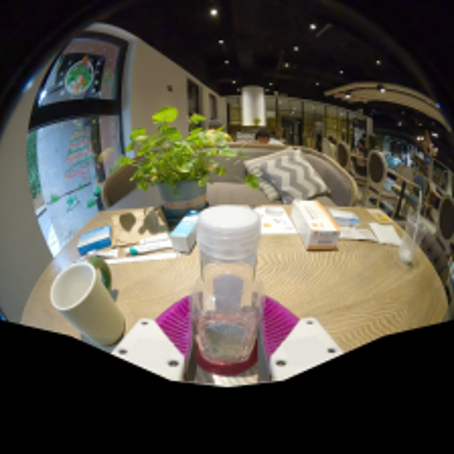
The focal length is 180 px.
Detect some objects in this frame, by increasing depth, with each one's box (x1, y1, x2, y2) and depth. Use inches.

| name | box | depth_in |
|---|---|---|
| green round object | [87, 257, 111, 290] | 8.4 |
| white orange box | [292, 199, 340, 249] | 13.1 |
| blue box | [77, 225, 111, 255] | 13.9 |
| potted green plant | [120, 107, 245, 223] | 14.1 |
| white paper | [340, 227, 377, 241] | 15.6 |
| brown paper bag | [111, 207, 168, 247] | 15.6 |
| white paper | [255, 207, 296, 235] | 18.2 |
| gray chevron pillow | [259, 154, 330, 203] | 43.5 |
| wooden chair | [101, 166, 136, 209] | 44.2 |
| wooden chair | [336, 142, 367, 186] | 86.0 |

